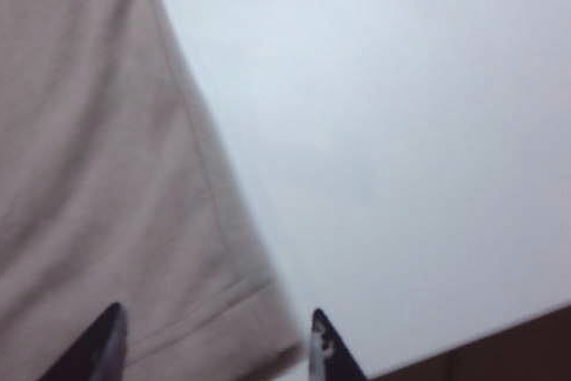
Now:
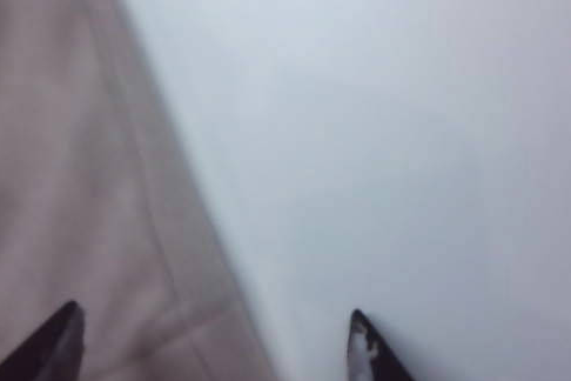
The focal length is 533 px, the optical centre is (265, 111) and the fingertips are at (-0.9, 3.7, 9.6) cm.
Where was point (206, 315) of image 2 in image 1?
[258, 287]
